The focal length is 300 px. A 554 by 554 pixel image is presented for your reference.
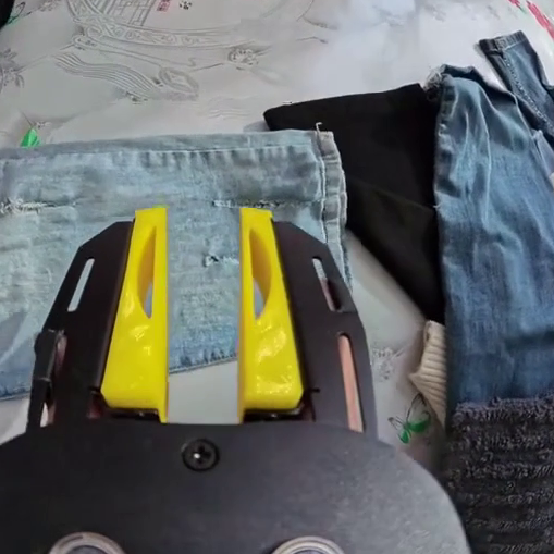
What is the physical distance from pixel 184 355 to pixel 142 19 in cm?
43.9

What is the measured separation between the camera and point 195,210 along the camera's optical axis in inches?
11.51

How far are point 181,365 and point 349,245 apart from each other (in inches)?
8.42

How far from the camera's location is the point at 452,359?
33.4 cm

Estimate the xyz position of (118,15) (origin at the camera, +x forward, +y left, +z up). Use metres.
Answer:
(0.283, 0.203, 0.366)

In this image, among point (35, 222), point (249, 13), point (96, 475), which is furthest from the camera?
point (249, 13)

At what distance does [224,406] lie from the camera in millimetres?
299

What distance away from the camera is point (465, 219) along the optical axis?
34.5 cm

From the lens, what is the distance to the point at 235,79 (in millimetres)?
315

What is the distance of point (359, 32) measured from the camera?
1.188ft

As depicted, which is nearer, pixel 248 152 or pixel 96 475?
pixel 96 475

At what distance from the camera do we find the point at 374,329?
336mm

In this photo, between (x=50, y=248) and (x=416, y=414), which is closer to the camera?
(x=50, y=248)

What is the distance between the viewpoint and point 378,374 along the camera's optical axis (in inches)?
13.03

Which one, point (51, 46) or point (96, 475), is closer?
point (96, 475)

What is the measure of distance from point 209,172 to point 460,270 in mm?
308

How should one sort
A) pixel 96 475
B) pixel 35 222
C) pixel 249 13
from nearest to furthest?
1. pixel 96 475
2. pixel 35 222
3. pixel 249 13

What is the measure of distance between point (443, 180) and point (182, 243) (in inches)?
12.49

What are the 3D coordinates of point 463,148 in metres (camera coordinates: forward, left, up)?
(0.350, -0.253, 0.149)

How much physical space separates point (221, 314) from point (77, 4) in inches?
19.67

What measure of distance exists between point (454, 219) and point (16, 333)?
51.5cm

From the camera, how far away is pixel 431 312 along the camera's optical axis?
1.150 ft

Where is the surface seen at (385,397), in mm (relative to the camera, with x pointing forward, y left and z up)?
(337, -127, -137)
